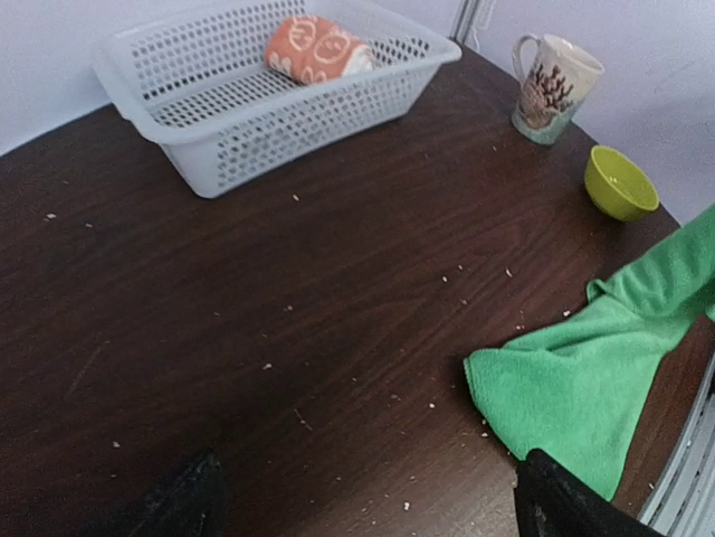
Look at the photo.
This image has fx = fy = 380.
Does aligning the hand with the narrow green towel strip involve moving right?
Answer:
yes
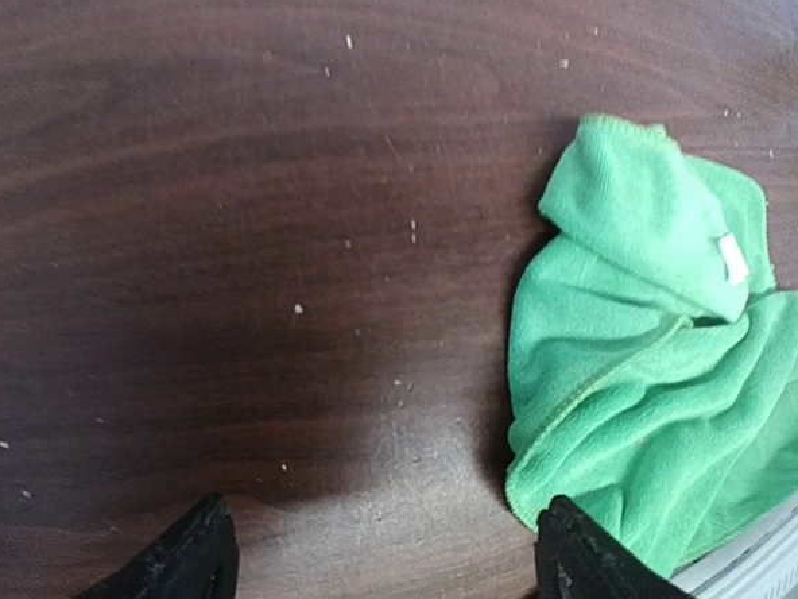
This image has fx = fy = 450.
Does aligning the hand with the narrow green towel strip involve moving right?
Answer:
yes
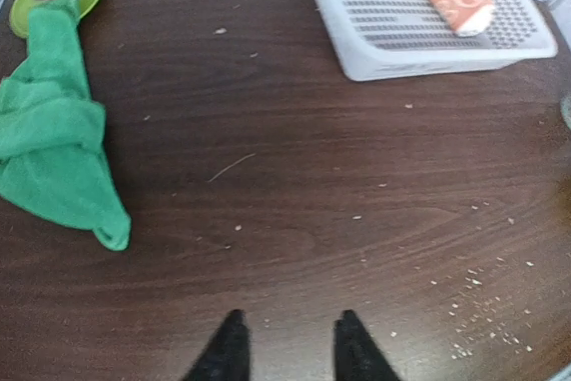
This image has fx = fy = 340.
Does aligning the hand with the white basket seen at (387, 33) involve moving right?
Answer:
yes
